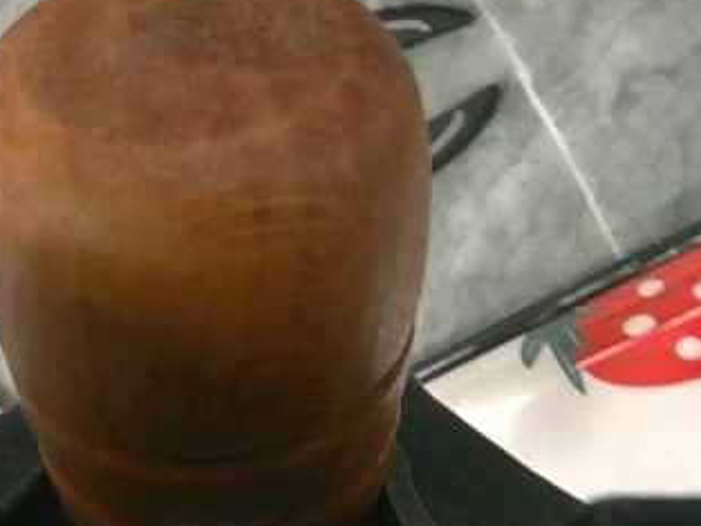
Operator: Does the surface at [673, 399] sit beyond the 0.1 m mark from the camera? (Y/N)
Robot: Y
Operator: How far back from the lens is the surface at [681, 142]?
Robot: 0.286 m
Operator: Please give distance of the surface at [175, 377] from the surface at [567, 45].
Robot: 0.262 m
Operator: Is the gap between the camera and the surface at [128, 7] smaller than 0.09 m? (Y/N)
Robot: Y
Operator: Compute the depth of the surface at [23, 522] in camera coordinates.
Robot: 0.072 m
Operator: How far from the camera would you say the surface at [567, 45] is?
Robot: 0.296 m
Operator: please estimate depth for the surface at [175, 377]
Robot: 0.056 m
